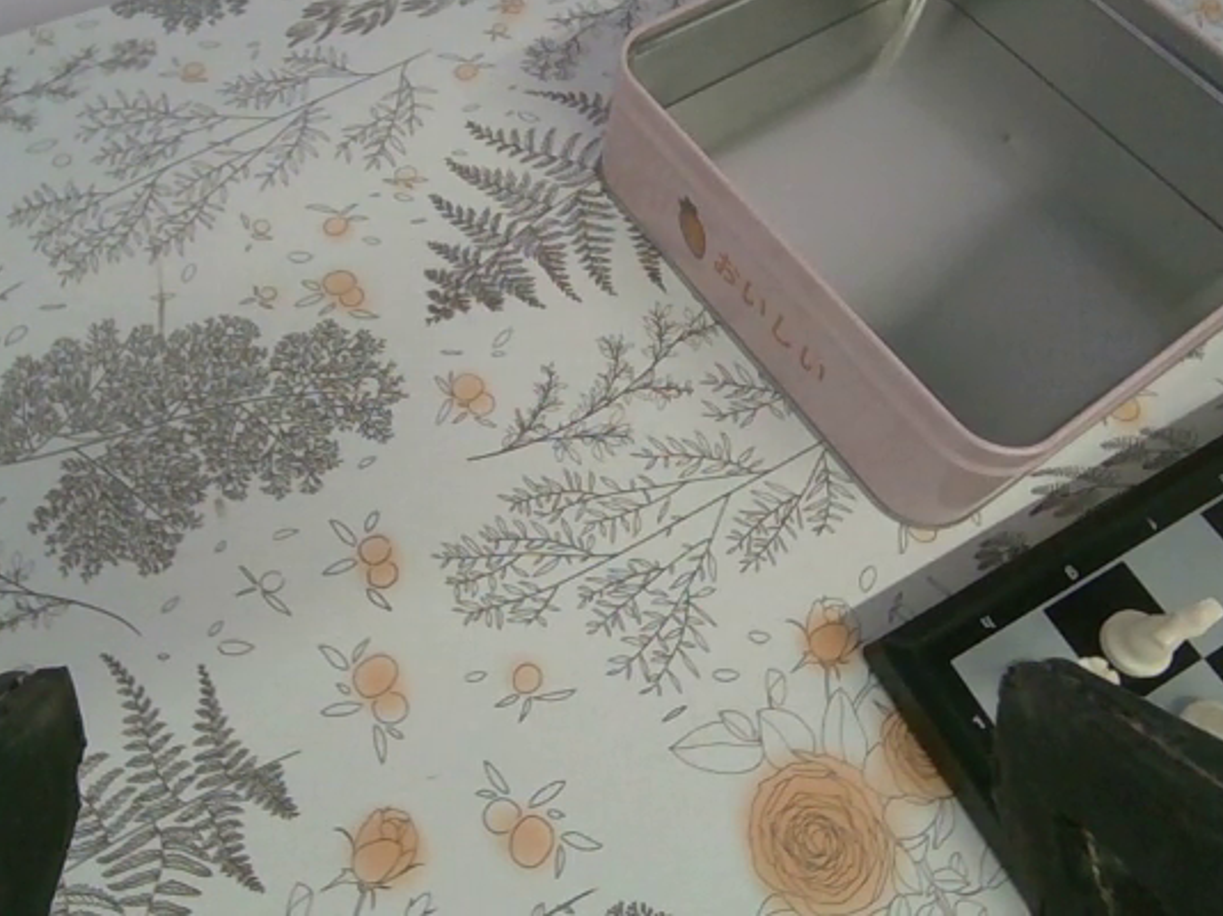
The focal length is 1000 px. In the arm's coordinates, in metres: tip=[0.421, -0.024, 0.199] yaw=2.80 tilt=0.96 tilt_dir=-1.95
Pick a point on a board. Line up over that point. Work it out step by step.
Board: pixel (1155, 555)
Spot straight below the gripper: (501, 857)
Offset right in the image ≈ 0.191 m
Offset up in the image ≈ 0.077 m
Image right, in the arm's axes = (cos(yaw), sin(yaw)) = (cos(2.80), sin(2.80)) = (-0.942, 0.335)
Image up, in the arm's axes = (-sin(yaw), cos(yaw)) = (-0.335, -0.942)
Move = offset right × image right + offset up × image up = 0.191 × (-0.942, 0.335) + 0.077 × (-0.335, -0.942) = (-0.206, -0.009) m
Goal = tip + move = (0.421, -0.024) + (-0.206, -0.009) = (0.215, -0.033) m
Distance to move = √((-0.206)² + (-0.009)²) = 0.206 m
Lined up before the move (within 0.02 m)? 0.206 ≥ 0.02, so no
